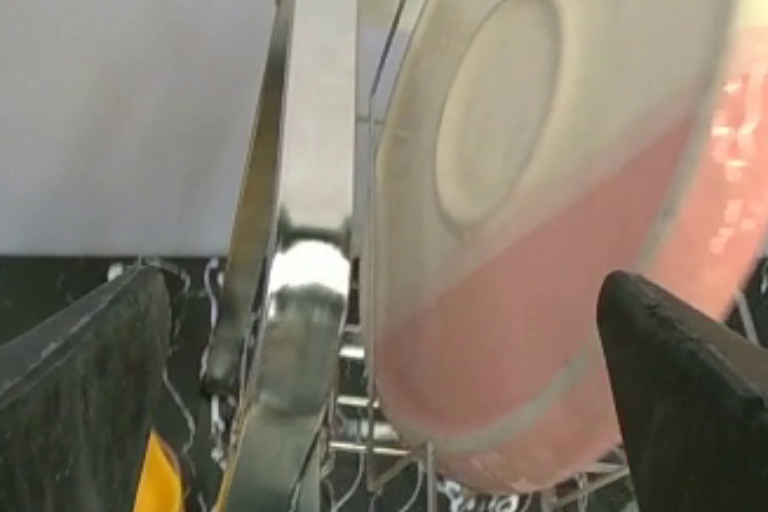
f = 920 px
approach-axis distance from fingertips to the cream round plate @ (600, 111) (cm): 6.4
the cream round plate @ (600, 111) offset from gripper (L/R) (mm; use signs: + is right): 46
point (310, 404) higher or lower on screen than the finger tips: lower
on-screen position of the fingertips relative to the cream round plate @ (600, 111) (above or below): below
